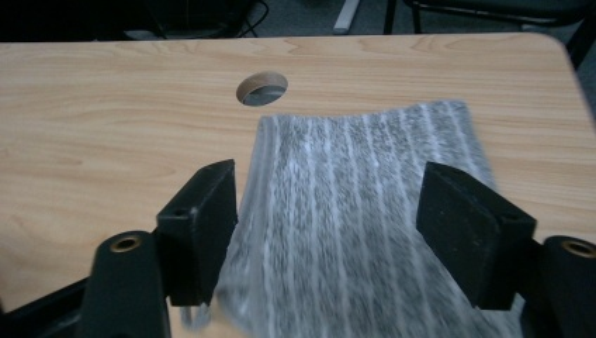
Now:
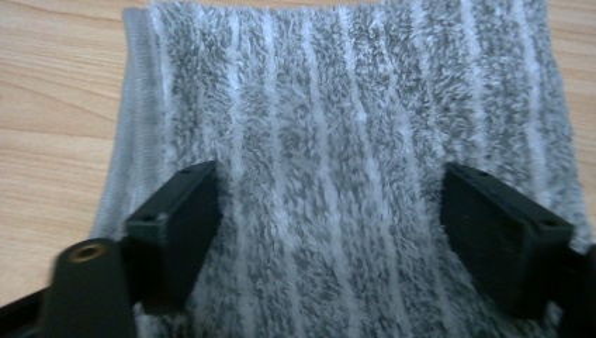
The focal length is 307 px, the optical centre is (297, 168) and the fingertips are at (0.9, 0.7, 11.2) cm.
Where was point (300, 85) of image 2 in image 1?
[343, 152]
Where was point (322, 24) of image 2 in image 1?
[354, 123]
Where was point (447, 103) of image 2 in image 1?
[422, 153]
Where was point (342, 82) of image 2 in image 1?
[365, 150]
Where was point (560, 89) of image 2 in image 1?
[478, 146]
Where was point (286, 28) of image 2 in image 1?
[335, 126]
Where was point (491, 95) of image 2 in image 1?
[442, 147]
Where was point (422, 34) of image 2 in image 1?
[405, 124]
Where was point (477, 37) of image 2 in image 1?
[430, 122]
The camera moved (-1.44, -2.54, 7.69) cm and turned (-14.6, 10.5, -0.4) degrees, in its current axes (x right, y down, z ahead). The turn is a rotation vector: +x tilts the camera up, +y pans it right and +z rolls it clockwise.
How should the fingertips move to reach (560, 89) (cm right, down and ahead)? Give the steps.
Match in image 1: (478, 146)
Lens distortion: small
Without the rotation = (478, 146) rotated by (14.6, -10.5, 0.4) degrees = (416, 71)
Shift in x = 416 - 560 = -144 px
Pixels from centre = 416 - 297 = 119 px
Depth = (focal length * move right - pixels from centre * move ahead) / shift = (307 * (-1.44) - 119 * 7.69) / (-144) = (-442.08 - 915.11) / (-144) = -1357.19 / (-144) = 9.4 cm
Right of the camera = (x - centre x) * depth / focal length = (560 - 297) * 9.4 / 307 = 8.1 cm
Down from the camera = (y - centre y) * depth / focal length = (89 - 168) * 9.4 / 307 = -2.4 cm
Offset = (right, down, depth) - fingertips = (8.1, -2.4, 9.4) - (0.9, 0.7, 11.2) = (7.2, -3.1, -1.8) cm
Would the fingertips close on that exact spot? no
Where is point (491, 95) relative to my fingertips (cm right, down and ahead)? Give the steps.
Match in image 1: (442, 147)
Lens distortion: small
Without the rotation = (442, 147) rotated by (14.6, -10.5, 0.4) degrees = (383, 70)
Shift in x = 383 - 491 = -108 px
Pixels from centre = 383 - 297 = 86 px
Depth = (focal length * move right - pixels from centre * move ahead) / shift = (307 * (-1.44) - 86 * 7.69) / (-108) = (-442.08 - 661.34) / (-108) = -1103.42 / (-108) = 10.2 cm
Right of the camera = (x - centre x) * depth / focal length = (491 - 297) * 10.2 / 307 = 6.4 cm
Down from the camera = (y - centre y) * depth / focal length = (95 - 168) * 10.2 / 307 = -2.4 cm
Offset = (right, down, depth) - fingertips = (6.4, -2.4, 10.2) - (0.9, 0.7, 11.2) = (5.5, -3.1, -1.0) cm
Would the fingertips close on that exact spot? no
